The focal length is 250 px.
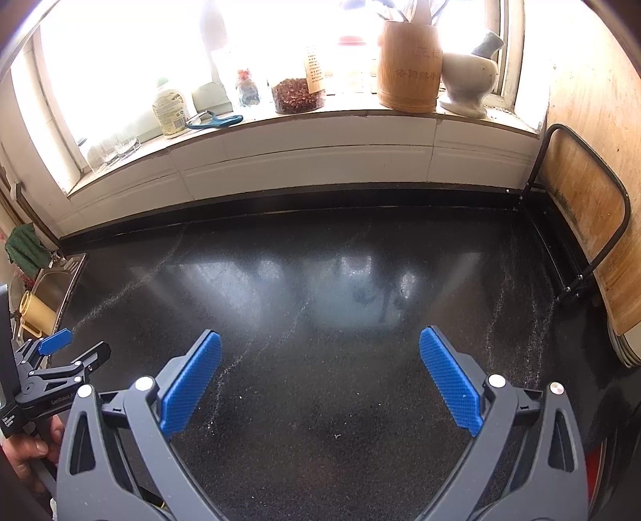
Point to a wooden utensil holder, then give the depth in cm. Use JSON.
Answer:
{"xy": [409, 64], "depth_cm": 22.7}

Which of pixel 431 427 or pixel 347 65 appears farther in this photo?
pixel 347 65

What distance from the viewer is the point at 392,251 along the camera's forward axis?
1.191ft

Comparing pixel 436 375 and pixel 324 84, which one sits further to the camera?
pixel 324 84

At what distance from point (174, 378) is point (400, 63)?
1.231 ft

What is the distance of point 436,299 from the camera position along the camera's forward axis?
0.310 metres

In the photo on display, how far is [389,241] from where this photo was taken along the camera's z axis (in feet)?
1.226

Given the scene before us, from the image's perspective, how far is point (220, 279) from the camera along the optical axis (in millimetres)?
367

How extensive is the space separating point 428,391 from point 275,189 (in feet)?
1.279

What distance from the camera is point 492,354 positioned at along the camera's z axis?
0.253 metres

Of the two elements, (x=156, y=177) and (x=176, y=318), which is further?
(x=156, y=177)

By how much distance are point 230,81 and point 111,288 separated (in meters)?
0.473

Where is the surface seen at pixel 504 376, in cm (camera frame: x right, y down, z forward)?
(23.7, 14.6, 23.4)

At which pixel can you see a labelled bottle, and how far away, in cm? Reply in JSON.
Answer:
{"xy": [170, 108], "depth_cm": 30.2}

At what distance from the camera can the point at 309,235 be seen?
0.398 meters

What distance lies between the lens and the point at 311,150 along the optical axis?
356 mm

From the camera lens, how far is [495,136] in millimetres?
294

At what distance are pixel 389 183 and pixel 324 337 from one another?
0.272 m

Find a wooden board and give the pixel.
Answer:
(581,208)

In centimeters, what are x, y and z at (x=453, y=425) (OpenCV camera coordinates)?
(15.3, 18.9, 21.4)
